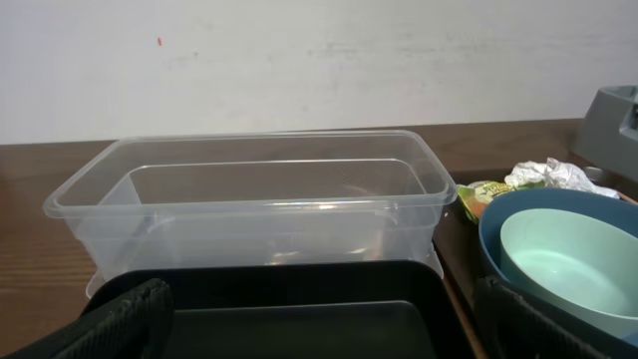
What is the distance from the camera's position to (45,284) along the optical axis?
308 millimetres

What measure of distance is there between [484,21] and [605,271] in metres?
0.429

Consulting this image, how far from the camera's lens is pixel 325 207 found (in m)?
0.251

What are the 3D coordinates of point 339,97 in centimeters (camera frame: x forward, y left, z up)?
(58.3, -3.2, 14.9)

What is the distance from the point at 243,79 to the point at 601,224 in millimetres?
513

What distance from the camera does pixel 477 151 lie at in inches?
20.84

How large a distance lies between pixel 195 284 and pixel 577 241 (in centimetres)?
34.6

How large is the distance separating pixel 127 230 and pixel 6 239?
9.19 inches

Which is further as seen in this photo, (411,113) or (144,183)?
(411,113)

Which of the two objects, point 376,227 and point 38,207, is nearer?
point 376,227

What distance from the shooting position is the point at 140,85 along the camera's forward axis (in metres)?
0.545

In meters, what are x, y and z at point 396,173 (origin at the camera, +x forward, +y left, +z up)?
(0.357, -0.082, 0.008)

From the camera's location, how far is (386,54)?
21.69 inches

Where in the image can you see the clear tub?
(250, 203)

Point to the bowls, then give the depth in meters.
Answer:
(558, 253), 0.307 meters

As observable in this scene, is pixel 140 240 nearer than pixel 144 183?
Yes

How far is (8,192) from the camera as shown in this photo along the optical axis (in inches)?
17.62

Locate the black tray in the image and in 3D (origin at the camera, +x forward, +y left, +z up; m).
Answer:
(300, 300), at (0.279, 0.018, -0.104)

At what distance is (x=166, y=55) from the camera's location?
524mm

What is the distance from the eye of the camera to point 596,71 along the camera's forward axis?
59.5cm
